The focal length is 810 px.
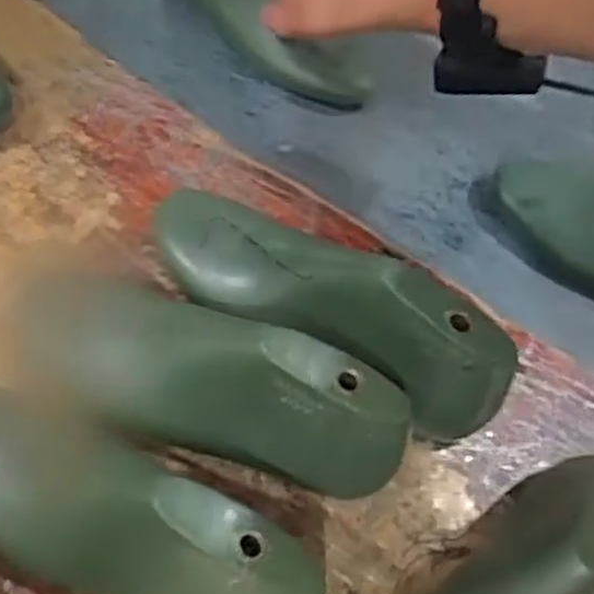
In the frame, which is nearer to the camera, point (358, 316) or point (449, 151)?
point (358, 316)

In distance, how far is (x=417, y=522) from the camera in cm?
51.7

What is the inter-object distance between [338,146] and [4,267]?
30.0 centimetres

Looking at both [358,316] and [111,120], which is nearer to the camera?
[358,316]

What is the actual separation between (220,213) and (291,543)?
0.230 m

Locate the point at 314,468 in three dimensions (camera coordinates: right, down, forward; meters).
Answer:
(0.008, 0.098, 0.486)

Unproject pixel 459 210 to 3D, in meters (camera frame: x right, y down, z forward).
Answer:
(0.129, -0.071, 0.677)

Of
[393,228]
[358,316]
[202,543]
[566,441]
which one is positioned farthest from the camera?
[393,228]

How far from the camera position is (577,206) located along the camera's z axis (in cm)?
64.6

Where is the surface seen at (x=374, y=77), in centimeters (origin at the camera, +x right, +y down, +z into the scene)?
(6.4, -18.5, 68.4)

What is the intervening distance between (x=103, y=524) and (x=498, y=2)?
374mm

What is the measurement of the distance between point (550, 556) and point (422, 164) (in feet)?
1.164

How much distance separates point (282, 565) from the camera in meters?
0.396

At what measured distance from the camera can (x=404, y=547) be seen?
0.509 meters

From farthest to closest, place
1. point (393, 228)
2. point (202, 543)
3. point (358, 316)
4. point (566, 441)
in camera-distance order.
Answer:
point (393, 228)
point (566, 441)
point (358, 316)
point (202, 543)

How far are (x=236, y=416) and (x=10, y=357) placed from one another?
0.158 metres

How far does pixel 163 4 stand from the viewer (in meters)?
0.690

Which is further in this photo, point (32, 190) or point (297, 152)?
point (297, 152)

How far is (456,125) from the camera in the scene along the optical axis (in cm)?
69.3

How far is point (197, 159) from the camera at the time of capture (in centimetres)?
60.7

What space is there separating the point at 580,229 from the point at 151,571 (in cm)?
41.3

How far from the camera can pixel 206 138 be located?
0.621 metres

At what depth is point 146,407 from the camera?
18.97 inches
